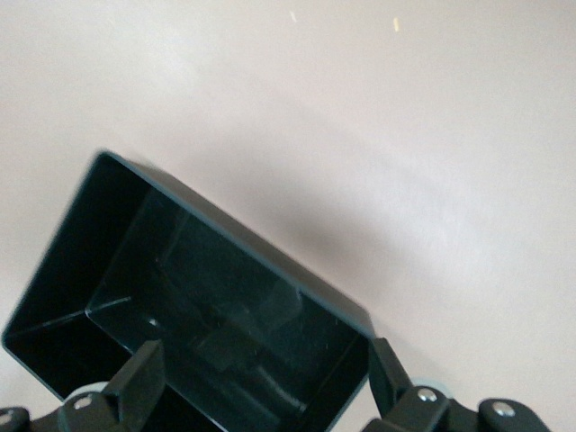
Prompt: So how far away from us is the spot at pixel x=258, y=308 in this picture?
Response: The spot at pixel x=258, y=308 sits about 40.0 cm away.

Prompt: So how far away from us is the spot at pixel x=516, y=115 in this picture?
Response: The spot at pixel x=516, y=115 sits about 34.5 cm away.

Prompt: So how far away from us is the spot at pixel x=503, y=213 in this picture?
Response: The spot at pixel x=503, y=213 sits about 34.9 cm away.

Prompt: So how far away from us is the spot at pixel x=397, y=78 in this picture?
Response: The spot at pixel x=397, y=78 sits about 37.0 cm away.

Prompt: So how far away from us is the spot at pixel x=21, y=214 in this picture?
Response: The spot at pixel x=21, y=214 sits about 48.4 cm away.

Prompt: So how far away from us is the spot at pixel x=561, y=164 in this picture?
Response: The spot at pixel x=561, y=164 sits about 33.7 cm away.

